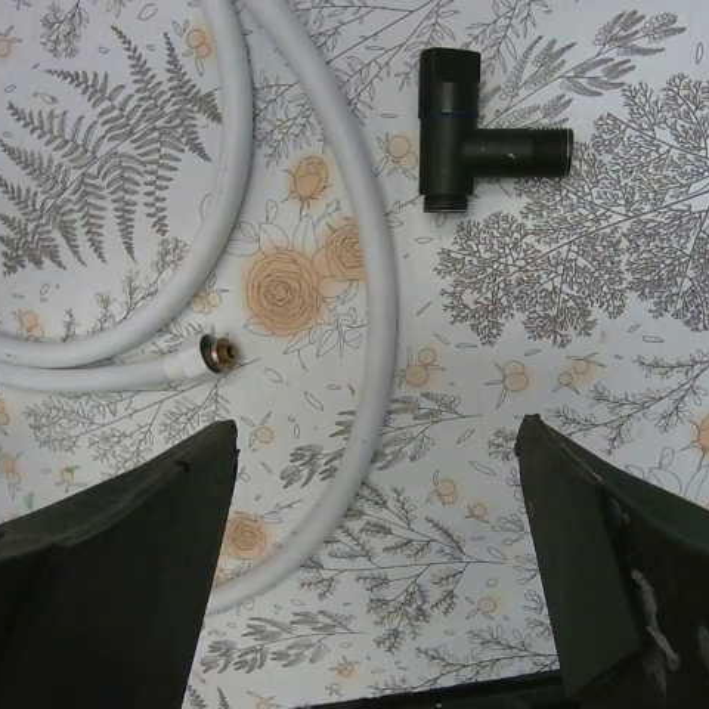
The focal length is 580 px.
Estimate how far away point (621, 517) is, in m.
0.088
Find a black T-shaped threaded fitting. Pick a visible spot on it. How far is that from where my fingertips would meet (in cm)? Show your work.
Where the fingertips would meet: at (377, 435), depth ≈ 14.9 cm
Black T-shaped threaded fitting: at (460, 151), depth ≈ 23.7 cm
Ahead = object depth - fingertip depth = 23.7 - 14.9 = 8.8 cm
Right of the fingertips ≈ 3.3 cm
Down from the fingertips ≈ -10.5 cm
Distance = sqrt(ahead^2 + right^2 + down^2) = sqrt(8.8^2 + 3.3^2 + (-10.5)^2) = 14.1 cm
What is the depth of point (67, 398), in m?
0.330
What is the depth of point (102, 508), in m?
0.088
